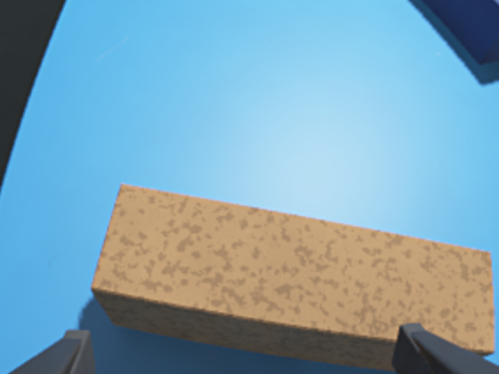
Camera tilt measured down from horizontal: 59°
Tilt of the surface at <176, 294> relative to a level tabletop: 1°
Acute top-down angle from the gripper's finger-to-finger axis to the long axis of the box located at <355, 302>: 11°
